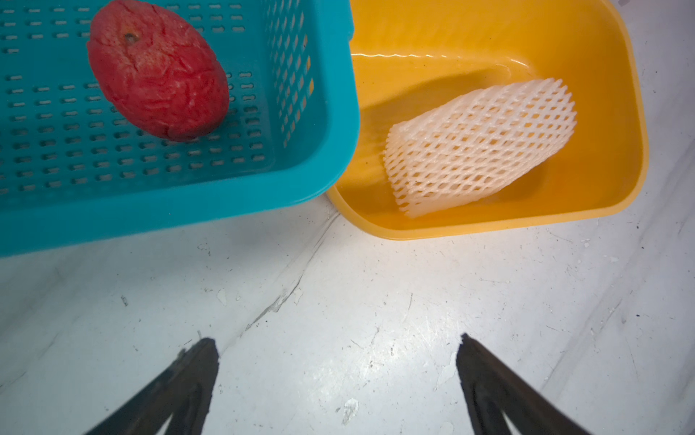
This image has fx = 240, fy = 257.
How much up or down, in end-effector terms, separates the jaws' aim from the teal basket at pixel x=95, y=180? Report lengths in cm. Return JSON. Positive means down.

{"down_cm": -3.0}

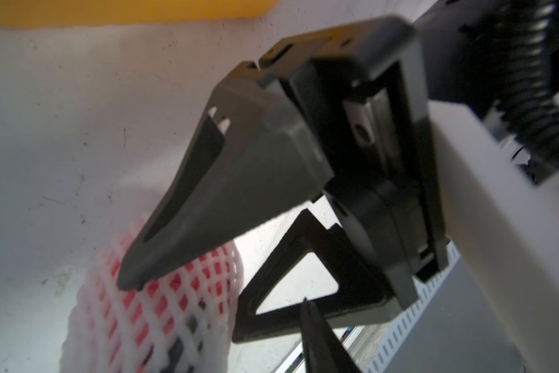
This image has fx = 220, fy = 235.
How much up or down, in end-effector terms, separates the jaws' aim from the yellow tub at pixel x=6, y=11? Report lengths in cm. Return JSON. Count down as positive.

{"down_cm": -11.3}

